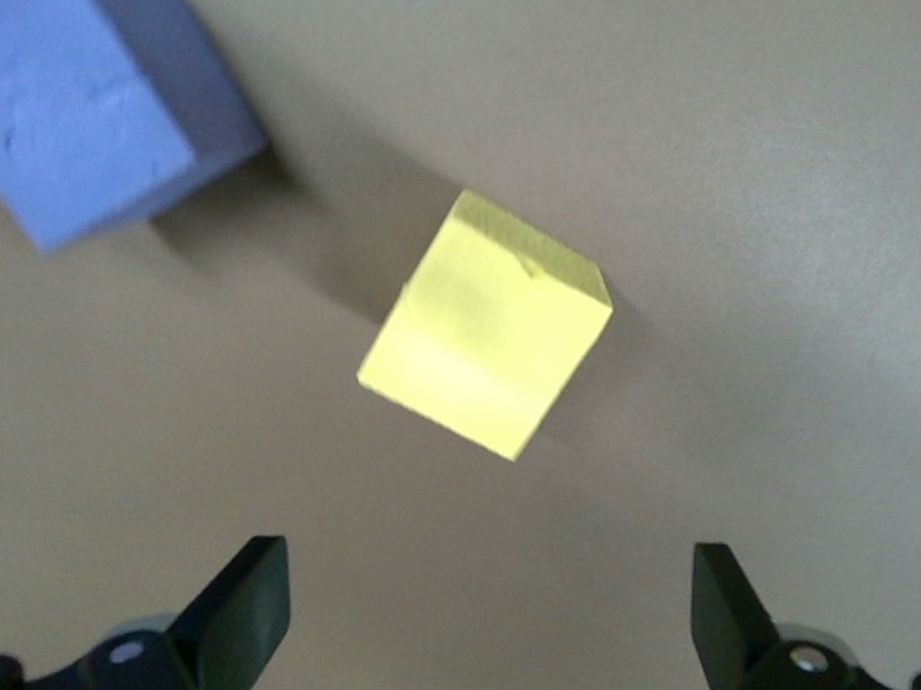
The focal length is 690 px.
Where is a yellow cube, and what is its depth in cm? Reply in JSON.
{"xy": [487, 327], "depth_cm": 21.6}
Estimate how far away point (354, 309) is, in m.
0.275
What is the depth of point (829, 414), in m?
0.294
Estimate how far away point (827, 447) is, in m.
0.299
